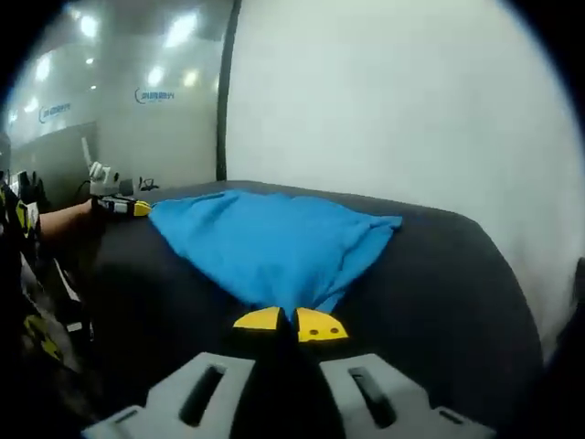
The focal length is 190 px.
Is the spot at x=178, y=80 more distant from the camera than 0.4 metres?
Yes.
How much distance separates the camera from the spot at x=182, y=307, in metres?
0.120 metres.
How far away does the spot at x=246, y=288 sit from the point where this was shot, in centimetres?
13.9 centimetres.
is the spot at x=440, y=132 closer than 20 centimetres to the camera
No.
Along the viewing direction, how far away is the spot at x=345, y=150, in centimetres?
62.5 centimetres.
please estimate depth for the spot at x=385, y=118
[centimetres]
49.8 centimetres.
